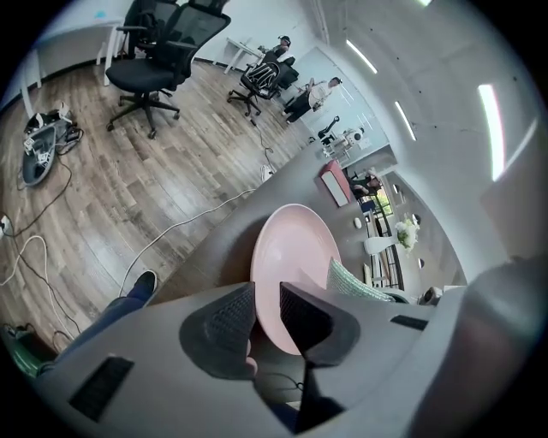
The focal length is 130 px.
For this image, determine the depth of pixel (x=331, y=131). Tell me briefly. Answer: Close to 3.16 m.
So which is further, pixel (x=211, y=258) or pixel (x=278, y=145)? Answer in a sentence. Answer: I think pixel (x=278, y=145).
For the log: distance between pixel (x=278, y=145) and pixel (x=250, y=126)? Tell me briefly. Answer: About 0.57 m.
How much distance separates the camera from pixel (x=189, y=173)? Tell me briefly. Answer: Roughly 0.87 m.
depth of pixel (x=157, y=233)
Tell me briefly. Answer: 0.63 m.
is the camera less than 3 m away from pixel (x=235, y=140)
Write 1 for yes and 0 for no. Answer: 1
